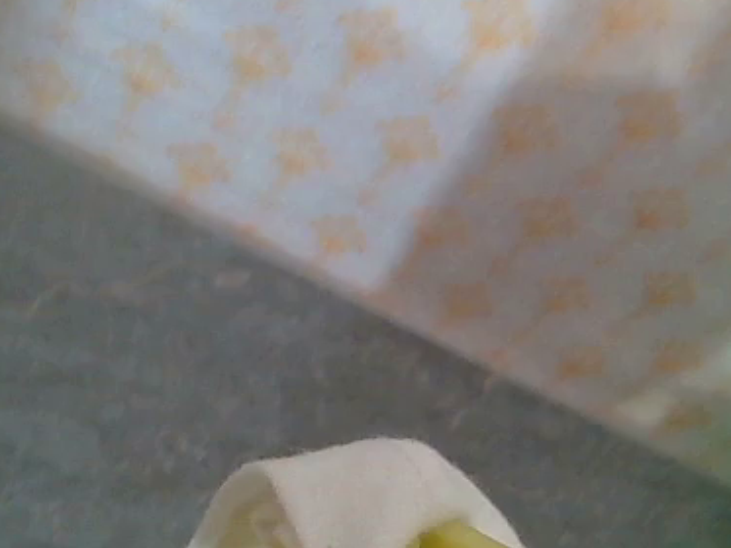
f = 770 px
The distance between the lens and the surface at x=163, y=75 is 63 cm.
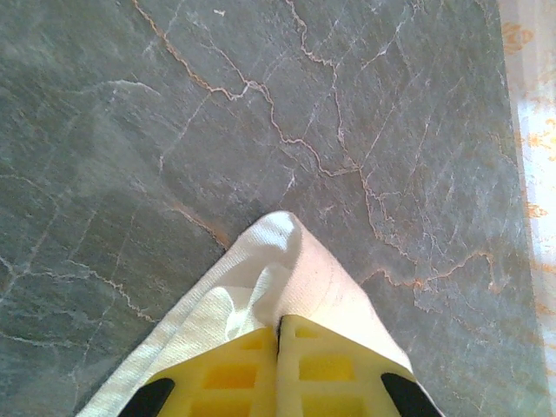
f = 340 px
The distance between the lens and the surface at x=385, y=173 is 14 cm.
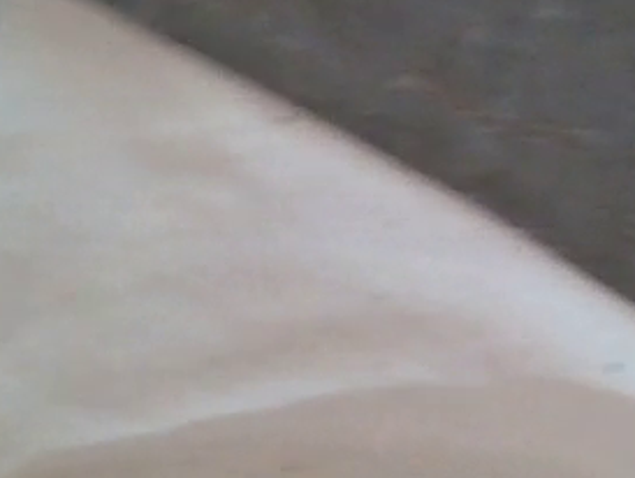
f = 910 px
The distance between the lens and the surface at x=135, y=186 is 21 cm.
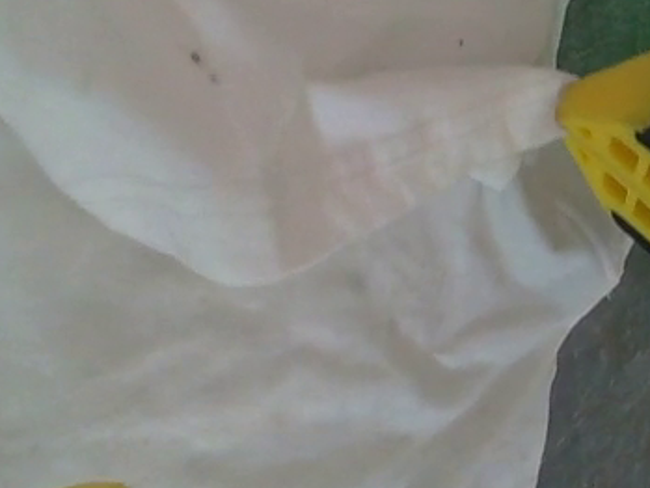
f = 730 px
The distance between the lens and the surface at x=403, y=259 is 24 cm.
